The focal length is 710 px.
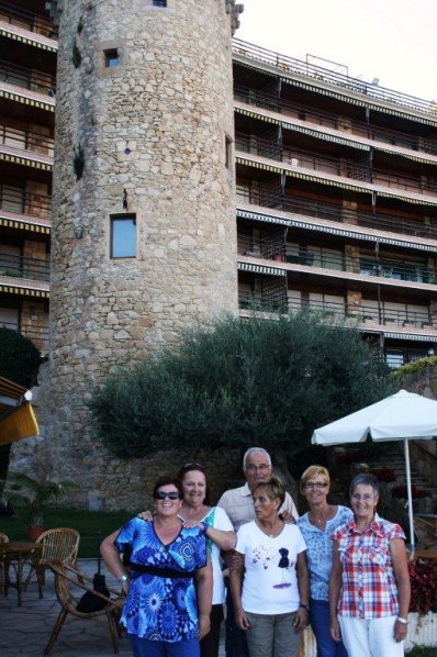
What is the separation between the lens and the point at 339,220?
1418 inches

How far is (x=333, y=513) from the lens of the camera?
466 centimetres

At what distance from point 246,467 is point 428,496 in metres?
11.1

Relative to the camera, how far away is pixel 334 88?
36.0 meters

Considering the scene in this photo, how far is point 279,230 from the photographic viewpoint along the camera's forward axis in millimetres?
32966

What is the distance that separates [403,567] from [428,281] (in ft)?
114

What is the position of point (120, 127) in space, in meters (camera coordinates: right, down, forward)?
(-2.34, -4.77, 16.97)

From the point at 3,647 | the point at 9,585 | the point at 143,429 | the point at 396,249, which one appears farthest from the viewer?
the point at 396,249

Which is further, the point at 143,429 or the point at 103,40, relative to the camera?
the point at 103,40

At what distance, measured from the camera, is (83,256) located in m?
16.9

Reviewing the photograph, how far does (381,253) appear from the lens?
3678 centimetres

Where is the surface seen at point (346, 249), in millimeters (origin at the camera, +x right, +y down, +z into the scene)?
(6419, -3936, 35567)

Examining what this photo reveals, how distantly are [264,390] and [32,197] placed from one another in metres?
17.6

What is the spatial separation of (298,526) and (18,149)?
2488cm

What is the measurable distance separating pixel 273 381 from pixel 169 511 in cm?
1033

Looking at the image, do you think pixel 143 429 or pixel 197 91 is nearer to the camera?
pixel 143 429

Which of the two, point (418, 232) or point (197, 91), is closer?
point (197, 91)

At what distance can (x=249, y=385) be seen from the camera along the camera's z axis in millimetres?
13932

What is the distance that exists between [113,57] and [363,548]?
635 inches

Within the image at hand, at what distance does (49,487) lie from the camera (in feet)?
37.7

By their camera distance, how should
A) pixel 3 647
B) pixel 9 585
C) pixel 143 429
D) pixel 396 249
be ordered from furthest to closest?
1. pixel 396 249
2. pixel 143 429
3. pixel 9 585
4. pixel 3 647

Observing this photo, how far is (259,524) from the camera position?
4.41 m

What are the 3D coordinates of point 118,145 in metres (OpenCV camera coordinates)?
(-2.39, -4.34, 16.91)
